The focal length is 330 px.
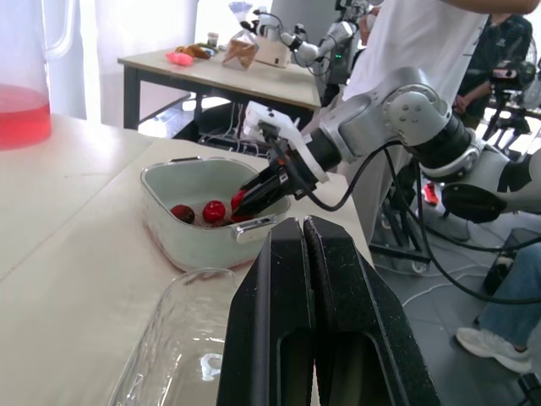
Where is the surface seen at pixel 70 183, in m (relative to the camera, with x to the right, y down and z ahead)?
(-0.286, -0.029, 0.468)

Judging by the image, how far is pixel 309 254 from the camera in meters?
0.07

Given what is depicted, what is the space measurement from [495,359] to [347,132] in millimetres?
1351

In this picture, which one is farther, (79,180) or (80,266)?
(79,180)

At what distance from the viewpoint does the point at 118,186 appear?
484mm

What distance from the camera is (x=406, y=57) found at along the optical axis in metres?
0.87

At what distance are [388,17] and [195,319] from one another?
2.995 feet

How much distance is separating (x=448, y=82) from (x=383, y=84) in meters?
0.68

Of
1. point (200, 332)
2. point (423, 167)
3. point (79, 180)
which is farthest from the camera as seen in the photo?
point (79, 180)

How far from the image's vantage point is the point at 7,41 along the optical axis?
455 mm

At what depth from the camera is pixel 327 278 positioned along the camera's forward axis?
64mm

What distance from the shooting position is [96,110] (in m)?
1.17

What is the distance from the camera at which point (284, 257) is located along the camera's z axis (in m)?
0.07

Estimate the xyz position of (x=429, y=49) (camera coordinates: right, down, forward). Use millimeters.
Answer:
(412, -405, 859)

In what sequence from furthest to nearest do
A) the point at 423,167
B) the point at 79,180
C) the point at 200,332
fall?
the point at 79,180
the point at 423,167
the point at 200,332

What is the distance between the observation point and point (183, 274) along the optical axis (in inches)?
13.63

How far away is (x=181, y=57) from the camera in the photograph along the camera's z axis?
1.24 meters

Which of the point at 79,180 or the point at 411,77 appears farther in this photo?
the point at 79,180

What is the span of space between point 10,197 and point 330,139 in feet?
1.32

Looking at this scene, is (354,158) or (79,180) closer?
(354,158)

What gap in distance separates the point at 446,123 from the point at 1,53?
578 millimetres

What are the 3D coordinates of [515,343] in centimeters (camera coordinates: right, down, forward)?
(91.9, 52.6, 124.4)

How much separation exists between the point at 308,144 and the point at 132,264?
22.7 centimetres
